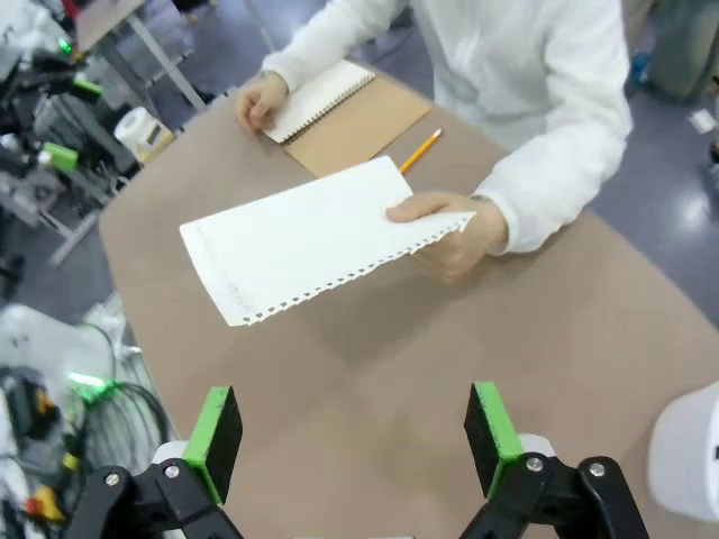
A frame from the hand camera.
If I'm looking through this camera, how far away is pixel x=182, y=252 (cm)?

Roughly 60.6 cm

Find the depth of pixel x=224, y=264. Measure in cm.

Roughly 28.8 cm

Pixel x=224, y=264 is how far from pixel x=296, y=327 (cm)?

Roughly 22.4 cm

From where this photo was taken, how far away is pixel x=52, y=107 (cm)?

Roughly 156.6 cm

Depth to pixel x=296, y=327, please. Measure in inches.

Roughly 19.7 in

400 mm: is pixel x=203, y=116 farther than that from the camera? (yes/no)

Yes

